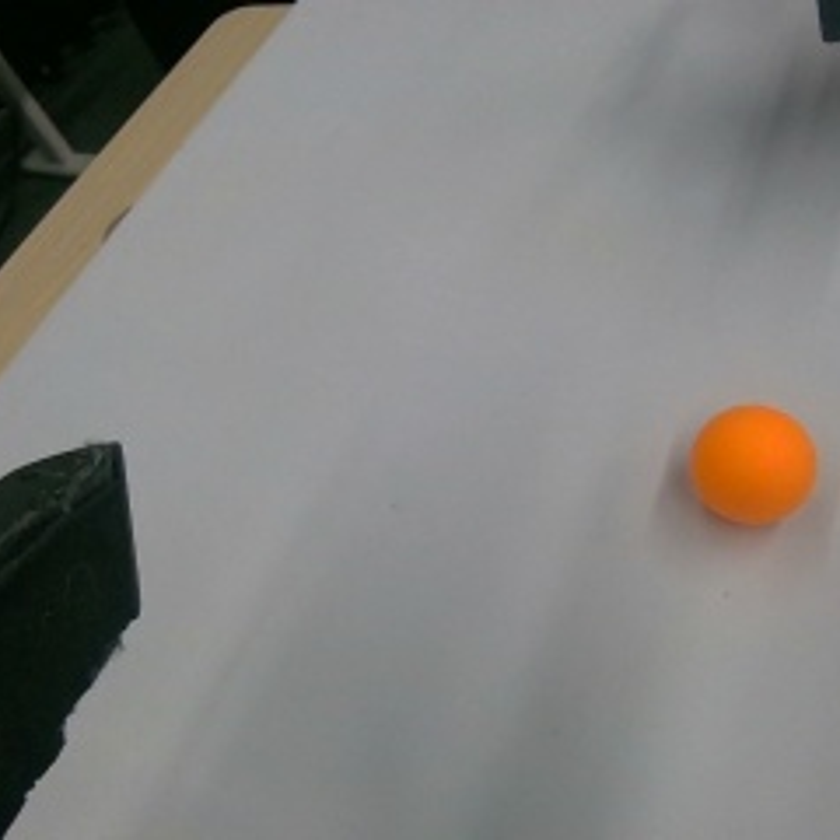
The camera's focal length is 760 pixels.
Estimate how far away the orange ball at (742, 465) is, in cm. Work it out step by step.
Physical size ≈ 3.8 cm
Edges: (691, 465), (813, 465)
Size in the image = 813 - 691 = 122 px
Distance from the camera = focal length · physical size / size in the image = 760 · 3.8 / 122 = 23.7 cm
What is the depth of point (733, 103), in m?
0.392
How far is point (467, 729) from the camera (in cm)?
25.4
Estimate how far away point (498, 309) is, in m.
0.353
